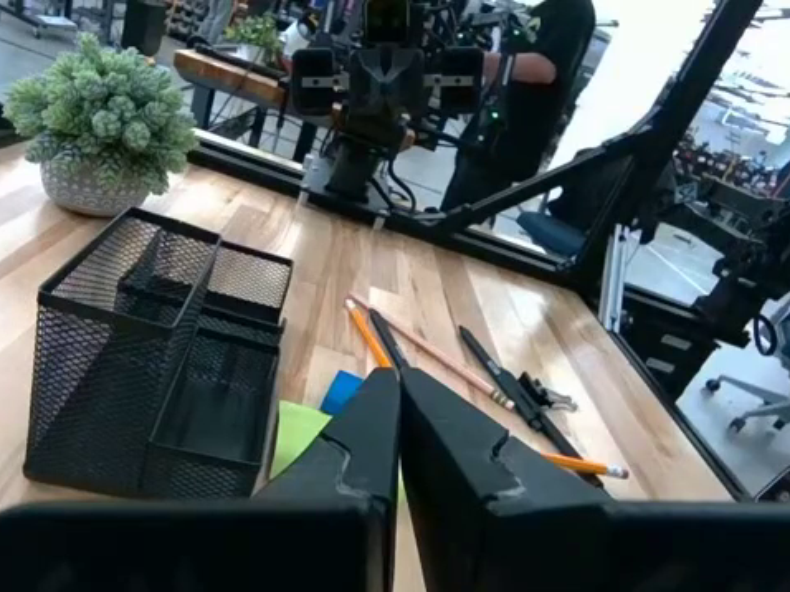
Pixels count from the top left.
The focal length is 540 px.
Question: What's the vertical misalignment between the gripper heading and the plant at (96, 108), seen in the wrist cam in centimetres? Digits only. Use signs: + is up.
Answer: 6

Question: left or right of the jaws: the plant at (96, 108)
Answer: left

Question: Does the TCP fall short of the plant at (96, 108) after 82 centimeters along its heading? (yes/no)
Answer: No.

